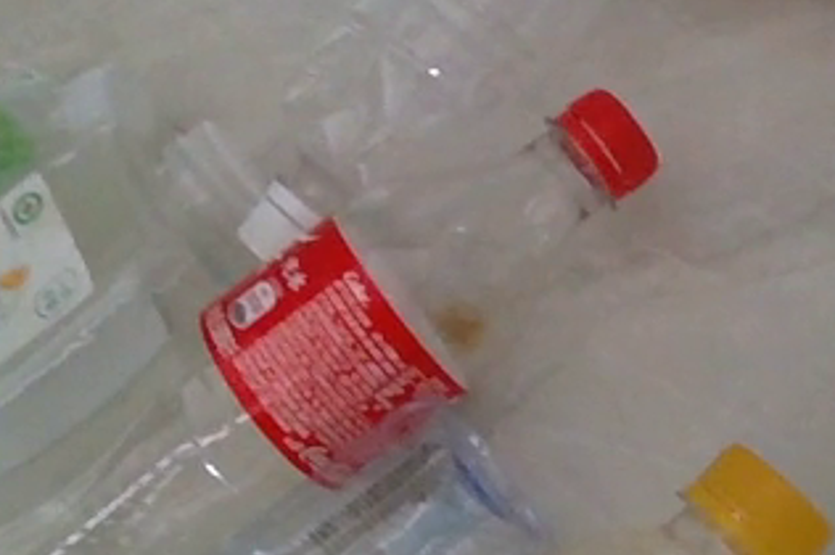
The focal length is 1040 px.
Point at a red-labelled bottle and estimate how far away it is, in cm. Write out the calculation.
Position in the image: (326, 360)
Edges: (235, 288), (361, 465)
Size in pixels = √((361 - 235)² + (465 - 288)²) = 217 px
Actual size ≈ 5.7 cm
Depth = focal length × actual size / size in pixels = 1040 × 5.7 / 217 = 27.3 cm
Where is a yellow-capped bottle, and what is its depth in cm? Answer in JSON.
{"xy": [757, 506], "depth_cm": 22.0}
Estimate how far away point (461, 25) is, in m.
0.304
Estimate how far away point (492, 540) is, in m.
0.260
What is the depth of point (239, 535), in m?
0.272
